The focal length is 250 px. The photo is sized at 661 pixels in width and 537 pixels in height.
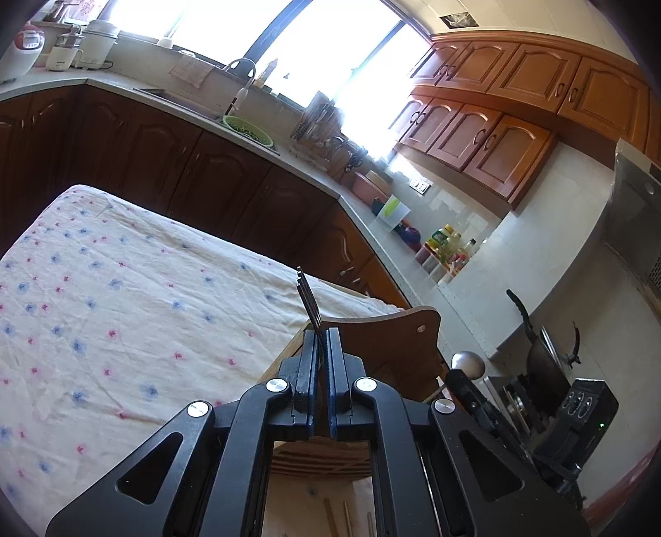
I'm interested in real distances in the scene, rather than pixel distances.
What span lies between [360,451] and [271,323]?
0.23 metres

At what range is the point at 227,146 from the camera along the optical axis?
944mm

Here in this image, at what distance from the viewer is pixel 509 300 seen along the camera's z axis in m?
0.69

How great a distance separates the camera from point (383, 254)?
828mm

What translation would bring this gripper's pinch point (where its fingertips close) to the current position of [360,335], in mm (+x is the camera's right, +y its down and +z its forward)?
(27, 5, 25)

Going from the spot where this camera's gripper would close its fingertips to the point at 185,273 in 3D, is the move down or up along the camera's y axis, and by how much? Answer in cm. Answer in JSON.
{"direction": "up", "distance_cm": 3.2}

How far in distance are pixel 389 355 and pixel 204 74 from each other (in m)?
1.67

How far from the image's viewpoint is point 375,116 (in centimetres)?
165.5

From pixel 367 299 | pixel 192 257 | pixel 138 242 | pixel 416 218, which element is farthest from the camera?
pixel 416 218

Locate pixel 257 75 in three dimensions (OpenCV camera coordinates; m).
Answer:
(-0.375, -1.208, 1.200)

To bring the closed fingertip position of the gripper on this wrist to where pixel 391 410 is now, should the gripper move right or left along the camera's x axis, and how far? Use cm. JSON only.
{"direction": "right", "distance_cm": 2.3}

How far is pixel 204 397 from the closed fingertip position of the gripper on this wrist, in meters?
0.15

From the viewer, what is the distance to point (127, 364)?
167 millimetres

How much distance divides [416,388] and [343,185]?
61.25 inches

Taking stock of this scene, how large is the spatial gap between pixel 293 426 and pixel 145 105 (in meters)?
1.21

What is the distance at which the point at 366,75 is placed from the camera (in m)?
1.45

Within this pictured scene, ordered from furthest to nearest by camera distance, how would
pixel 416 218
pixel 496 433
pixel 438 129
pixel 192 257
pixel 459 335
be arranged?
1. pixel 416 218
2. pixel 438 129
3. pixel 459 335
4. pixel 192 257
5. pixel 496 433

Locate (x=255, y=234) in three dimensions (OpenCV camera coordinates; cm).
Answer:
(-31.2, -18.4, 124.3)

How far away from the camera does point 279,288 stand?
397 millimetres

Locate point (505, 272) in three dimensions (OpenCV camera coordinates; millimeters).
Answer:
(671, 4, 735)

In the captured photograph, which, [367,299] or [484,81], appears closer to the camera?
[367,299]

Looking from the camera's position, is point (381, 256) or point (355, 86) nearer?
point (381, 256)

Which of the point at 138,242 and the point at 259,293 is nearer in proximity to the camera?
the point at 138,242

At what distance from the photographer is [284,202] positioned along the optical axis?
1.18 m

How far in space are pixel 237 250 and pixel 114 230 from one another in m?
0.20

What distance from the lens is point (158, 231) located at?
312 mm

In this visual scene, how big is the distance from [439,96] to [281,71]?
1.01m
